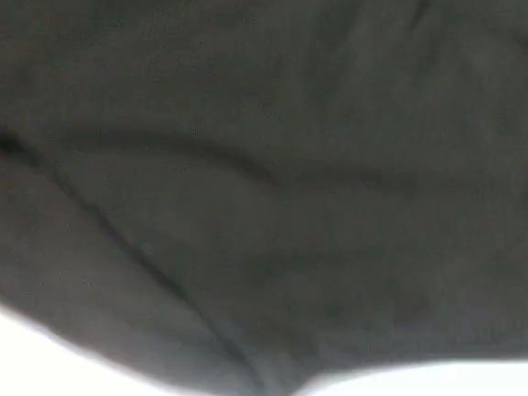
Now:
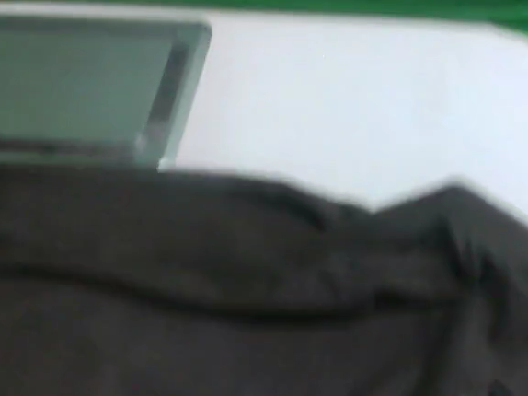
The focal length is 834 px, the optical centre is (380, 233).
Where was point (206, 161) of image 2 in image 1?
out of view
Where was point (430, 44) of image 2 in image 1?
out of view
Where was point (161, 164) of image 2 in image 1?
out of view
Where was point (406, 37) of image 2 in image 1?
out of view
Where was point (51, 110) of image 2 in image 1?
out of view
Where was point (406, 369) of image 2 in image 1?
out of view
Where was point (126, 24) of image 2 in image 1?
out of view
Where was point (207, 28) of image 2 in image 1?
out of view
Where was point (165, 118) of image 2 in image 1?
out of view
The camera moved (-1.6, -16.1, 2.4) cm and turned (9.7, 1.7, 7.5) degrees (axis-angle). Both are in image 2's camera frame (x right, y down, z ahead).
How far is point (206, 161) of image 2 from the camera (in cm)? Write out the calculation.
Match in image 1: out of view, so can't triangulate
Depth by eye ≈ 46.2 cm
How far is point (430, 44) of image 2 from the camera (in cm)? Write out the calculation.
Match in image 1: out of view, so can't triangulate
Depth by eye ≈ 49.1 cm
